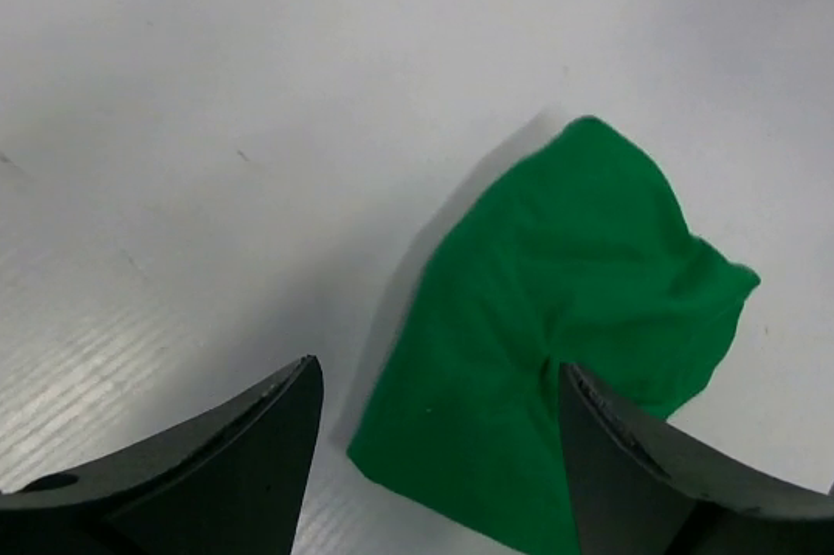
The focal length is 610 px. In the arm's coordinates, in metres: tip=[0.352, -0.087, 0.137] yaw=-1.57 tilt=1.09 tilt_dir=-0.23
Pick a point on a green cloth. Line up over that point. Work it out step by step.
Green cloth: pixel (575, 262)
Where the gripper would land: (332, 385)
Error right in the picture ≈ 0.099 m
Error up in the picture ≈ 0.056 m
Picture right, in the arm's axes = (cos(yaw), sin(yaw)) = (cos(-1.57), sin(-1.57)) = (0.001, -1.000)
Picture up, in the arm's axes = (-sin(yaw), cos(yaw)) = (1.000, 0.001)
Move = error right × picture right + error up × picture up = 0.099 × (0.001, -1.000) + 0.056 × (1.000, 0.001) = (0.056, -0.099) m
Target = tip + move = (0.352, -0.087) + (0.056, -0.099) = (0.408, -0.186) m
Distance to move = √(0.056² + (-0.099)²) = 0.114 m
Lined up already (within 0.02 m)? 0.114 ≥ 0.02, so no
